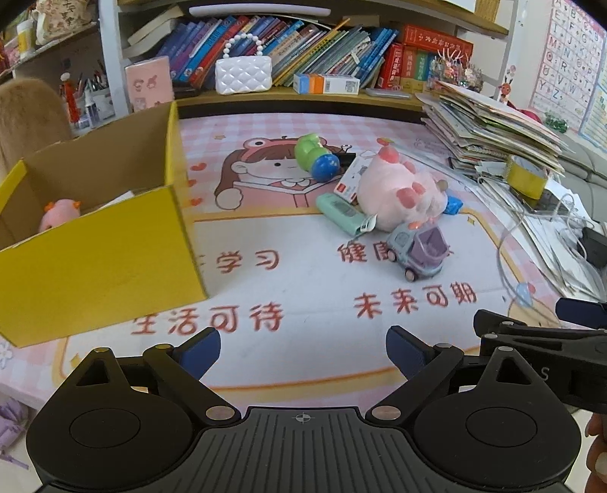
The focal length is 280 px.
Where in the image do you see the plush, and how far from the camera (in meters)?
(398, 188), 0.263 meters

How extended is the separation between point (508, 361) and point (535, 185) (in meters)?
0.48

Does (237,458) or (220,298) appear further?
(220,298)

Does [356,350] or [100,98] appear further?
[100,98]

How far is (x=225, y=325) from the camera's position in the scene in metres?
0.23

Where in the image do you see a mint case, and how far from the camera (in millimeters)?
(342, 214), 304 millimeters

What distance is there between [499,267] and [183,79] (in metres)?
0.75

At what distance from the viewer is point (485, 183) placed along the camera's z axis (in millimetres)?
424

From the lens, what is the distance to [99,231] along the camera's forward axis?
0.495ft

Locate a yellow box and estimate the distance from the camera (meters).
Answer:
(95, 243), 0.155 meters

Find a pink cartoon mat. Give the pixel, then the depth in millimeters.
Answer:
(304,243), 298 millimeters

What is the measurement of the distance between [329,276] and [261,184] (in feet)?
0.57

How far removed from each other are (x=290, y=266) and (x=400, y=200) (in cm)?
12.5

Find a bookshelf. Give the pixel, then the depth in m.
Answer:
[288, 49], 0.529 m

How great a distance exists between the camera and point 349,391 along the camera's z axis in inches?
7.79

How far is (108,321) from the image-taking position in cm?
21.0

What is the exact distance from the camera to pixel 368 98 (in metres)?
0.58

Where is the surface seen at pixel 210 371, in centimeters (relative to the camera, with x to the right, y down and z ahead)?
(-7.4, 8.5, 20.1)

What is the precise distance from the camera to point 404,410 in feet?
0.20

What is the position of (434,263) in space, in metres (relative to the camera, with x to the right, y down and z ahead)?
(0.123, 0.001, 0.249)

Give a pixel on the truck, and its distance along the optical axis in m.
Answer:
[419, 250], 0.251 m

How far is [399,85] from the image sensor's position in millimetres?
634
